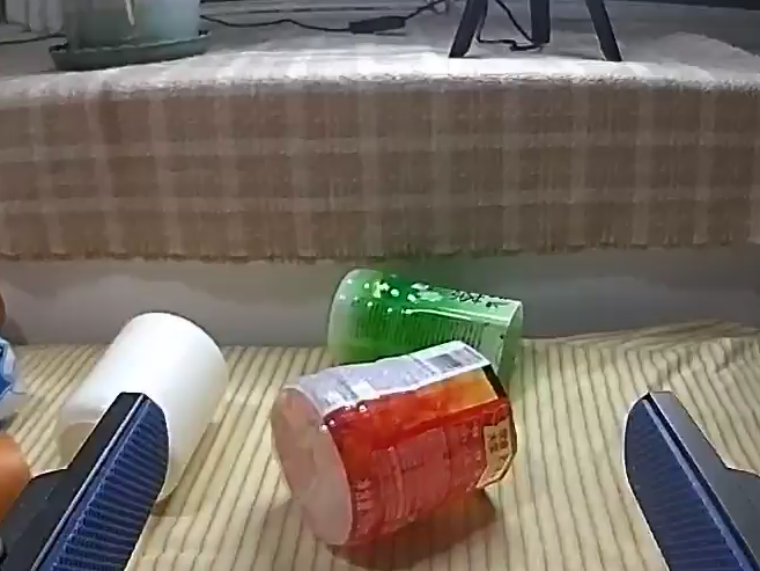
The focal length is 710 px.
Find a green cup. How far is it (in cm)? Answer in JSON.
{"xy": [423, 316], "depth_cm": 43.3}
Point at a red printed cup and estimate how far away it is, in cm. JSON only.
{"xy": [400, 455], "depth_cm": 29.2}
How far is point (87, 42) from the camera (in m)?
0.545
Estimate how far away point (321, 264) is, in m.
0.501
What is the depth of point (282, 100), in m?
0.463
